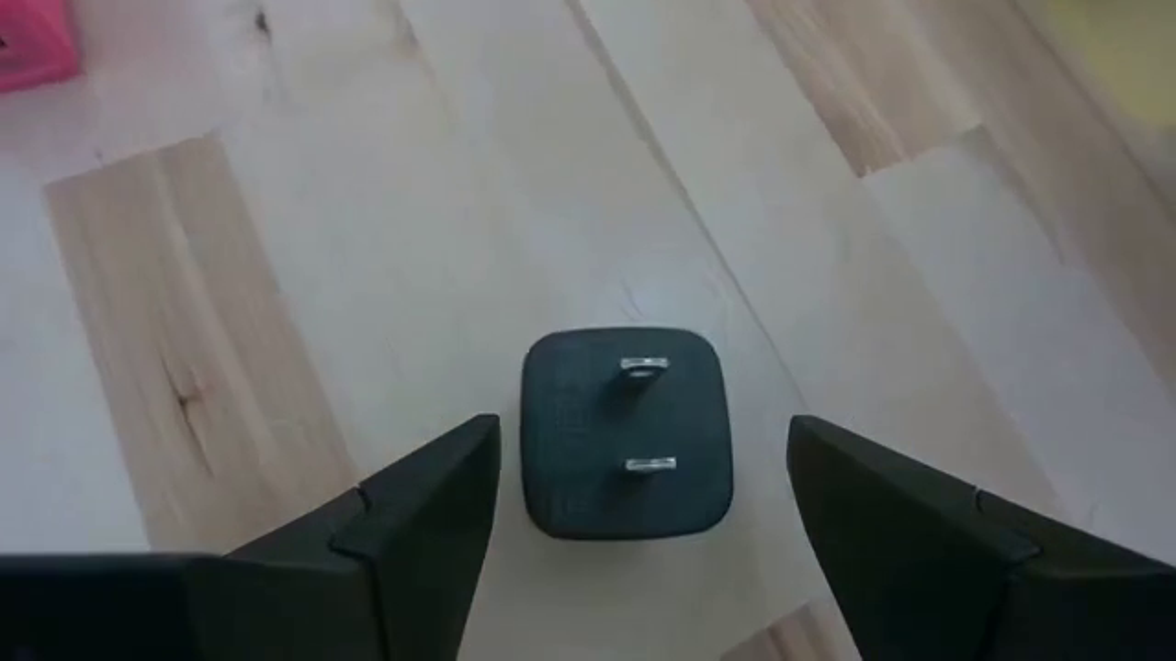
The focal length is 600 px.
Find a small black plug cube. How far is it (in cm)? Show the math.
Location: (627, 432)
Opposite edges: (627, 327), (627, 538)
Span in the image = 538 - 327 = 211 px
Actual span ~ 3.2 cm
Depth = focal length * actual span / span in the image = 600 * 3.2 / 211 = 9.1 cm
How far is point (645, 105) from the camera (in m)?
0.15
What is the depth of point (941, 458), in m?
0.14
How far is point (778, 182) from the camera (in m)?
0.15
